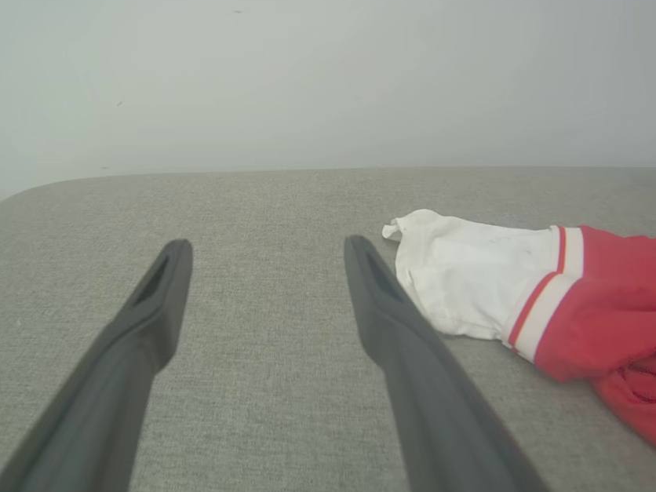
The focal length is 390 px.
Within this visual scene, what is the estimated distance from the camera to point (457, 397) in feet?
0.21

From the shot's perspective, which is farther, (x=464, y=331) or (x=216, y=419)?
(x=464, y=331)

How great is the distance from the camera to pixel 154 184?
0.42m

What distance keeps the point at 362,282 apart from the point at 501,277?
6.61 inches

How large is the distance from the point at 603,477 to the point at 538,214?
0.22 meters

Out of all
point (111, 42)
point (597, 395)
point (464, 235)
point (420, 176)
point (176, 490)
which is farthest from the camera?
point (111, 42)

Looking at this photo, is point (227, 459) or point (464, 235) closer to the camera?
point (227, 459)

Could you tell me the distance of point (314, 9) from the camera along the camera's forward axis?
501 mm

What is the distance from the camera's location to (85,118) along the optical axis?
580 millimetres

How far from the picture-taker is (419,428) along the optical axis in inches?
2.60

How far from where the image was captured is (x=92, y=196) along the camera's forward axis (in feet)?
1.29

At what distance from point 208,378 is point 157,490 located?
0.06 m

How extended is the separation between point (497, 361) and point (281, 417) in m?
0.12

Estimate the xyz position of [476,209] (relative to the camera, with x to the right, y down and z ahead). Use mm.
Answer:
(129, -33, 351)

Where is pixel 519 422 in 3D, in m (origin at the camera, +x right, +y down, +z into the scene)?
(0.090, 0.083, 0.195)

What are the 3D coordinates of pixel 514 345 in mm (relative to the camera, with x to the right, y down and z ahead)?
(96, 51, 213)

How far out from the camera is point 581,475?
0.18m

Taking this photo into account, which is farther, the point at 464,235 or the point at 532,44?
the point at 532,44

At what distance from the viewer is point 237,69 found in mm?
543

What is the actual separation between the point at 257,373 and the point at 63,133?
61.9 centimetres

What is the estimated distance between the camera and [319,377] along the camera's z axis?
0.691 ft

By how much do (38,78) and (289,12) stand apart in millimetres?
414

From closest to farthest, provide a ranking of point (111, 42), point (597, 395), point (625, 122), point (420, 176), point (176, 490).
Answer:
point (176, 490) < point (597, 395) < point (420, 176) < point (111, 42) < point (625, 122)
